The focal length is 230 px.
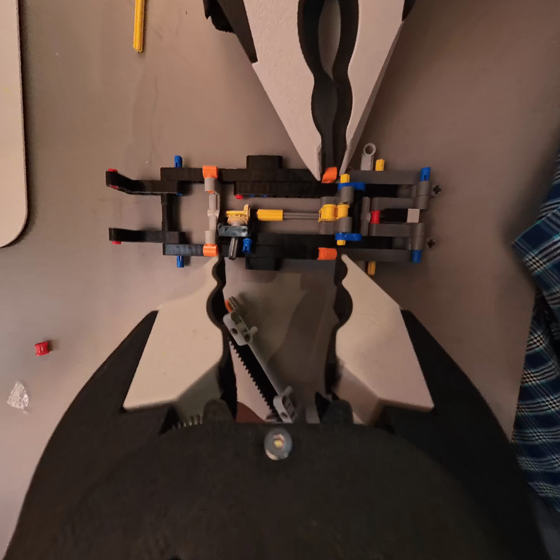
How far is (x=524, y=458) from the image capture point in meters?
0.18

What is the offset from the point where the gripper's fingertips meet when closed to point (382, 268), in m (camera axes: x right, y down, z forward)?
(0.070, 0.008, 0.009)

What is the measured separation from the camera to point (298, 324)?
0.17m

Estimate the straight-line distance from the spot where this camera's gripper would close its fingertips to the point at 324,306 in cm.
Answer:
4.8

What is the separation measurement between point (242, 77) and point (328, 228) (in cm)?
11.4

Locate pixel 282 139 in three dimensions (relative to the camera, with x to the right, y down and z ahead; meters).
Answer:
(0.001, -0.093, 0.156)

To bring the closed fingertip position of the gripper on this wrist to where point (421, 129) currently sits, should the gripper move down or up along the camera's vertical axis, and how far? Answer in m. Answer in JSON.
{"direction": "up", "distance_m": 0.082}

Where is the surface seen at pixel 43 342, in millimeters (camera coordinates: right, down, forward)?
(-172, 45, 171)

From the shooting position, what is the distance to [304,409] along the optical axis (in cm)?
16.8

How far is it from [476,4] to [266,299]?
8.86 inches

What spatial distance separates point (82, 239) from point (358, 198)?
190mm

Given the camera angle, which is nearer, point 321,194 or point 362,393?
point 362,393

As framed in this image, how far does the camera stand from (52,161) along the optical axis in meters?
0.16

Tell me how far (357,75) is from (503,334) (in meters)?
0.18

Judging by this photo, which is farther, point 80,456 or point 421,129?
point 421,129

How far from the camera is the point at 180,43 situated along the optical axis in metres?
0.15

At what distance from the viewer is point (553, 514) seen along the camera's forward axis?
188 mm

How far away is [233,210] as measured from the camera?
161 millimetres

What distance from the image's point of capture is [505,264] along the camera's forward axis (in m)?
0.16

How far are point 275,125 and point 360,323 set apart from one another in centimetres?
14.1

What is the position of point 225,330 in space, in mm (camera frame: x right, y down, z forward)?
(-19, 17, 81)

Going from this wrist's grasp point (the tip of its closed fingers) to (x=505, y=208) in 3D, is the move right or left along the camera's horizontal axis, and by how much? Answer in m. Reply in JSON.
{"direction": "right", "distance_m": 0.148}

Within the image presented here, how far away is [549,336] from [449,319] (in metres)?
0.07

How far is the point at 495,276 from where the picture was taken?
6.23 inches

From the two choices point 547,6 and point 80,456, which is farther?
point 547,6
